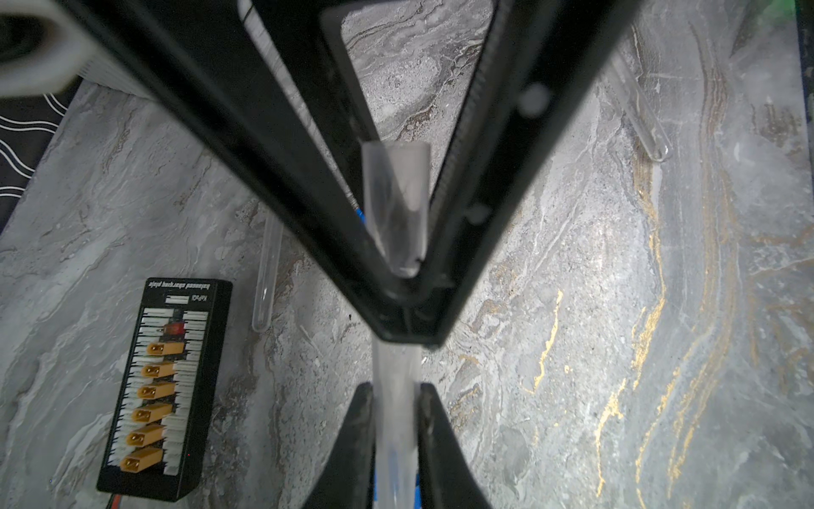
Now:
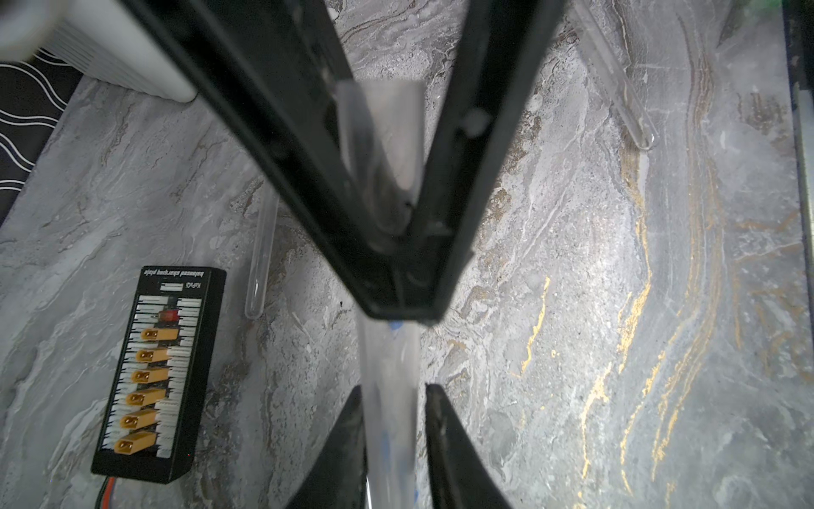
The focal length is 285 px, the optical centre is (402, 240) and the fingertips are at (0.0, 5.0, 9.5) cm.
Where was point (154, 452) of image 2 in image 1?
[161, 469]
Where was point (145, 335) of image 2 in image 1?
[150, 349]
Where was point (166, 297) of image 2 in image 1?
[171, 310]
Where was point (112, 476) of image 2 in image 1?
[117, 494]
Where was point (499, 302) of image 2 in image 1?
[511, 316]
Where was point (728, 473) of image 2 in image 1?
[745, 492]
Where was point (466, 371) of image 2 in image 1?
[478, 386]
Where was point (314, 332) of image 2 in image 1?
[323, 345]
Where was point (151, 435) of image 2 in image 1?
[158, 452]
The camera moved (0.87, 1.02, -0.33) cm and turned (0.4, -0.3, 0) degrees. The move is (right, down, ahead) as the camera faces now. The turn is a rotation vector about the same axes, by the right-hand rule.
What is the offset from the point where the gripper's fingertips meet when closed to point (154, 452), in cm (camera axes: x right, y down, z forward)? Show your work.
Match in image 1: (161, 469)
Lens distortion: small
With the camera's turn undone = (161, 469) rotated by (-0.4, 0.3, 0) degrees = (162, 471)
Shift in y = 471 − 452 = 19 px
Pixels from centre = 471 − 240 = 231 px
Depth = (focal length × move down − pixels from centre × move ahead) ÷ shift = (285 × 1.02 − 231 × (-0.33)) ÷ 19 = (290.7 − (-76.23)) ÷ 19 = 366.93 ÷ 19 = 19.3 cm
Right of the camera ≈ -16.7 cm
Down from the camera ≈ 13.5 cm
Offset = (right, down, depth) − fingertips = (-16.7, 13.5, 19.3) − (0.0, 5.0, 9.5) = (-16.7, 8.5, 9.8) cm
Between the fingers? no
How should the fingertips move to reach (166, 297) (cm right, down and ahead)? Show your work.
Match in image 1: (171, 310)
Lens distortion: small, but non-square pixels can throw off triangulation
Depth ≈ 23.1 cm
Right of the camera ≈ -19.1 cm
Down from the camera ≈ 4.4 cm
Offset = (right, down, depth) − fingertips = (-19.1, 4.4, 23.1) − (0.0, 5.0, 9.5) = (-19.1, -0.6, 13.6) cm
Between the fingers? no
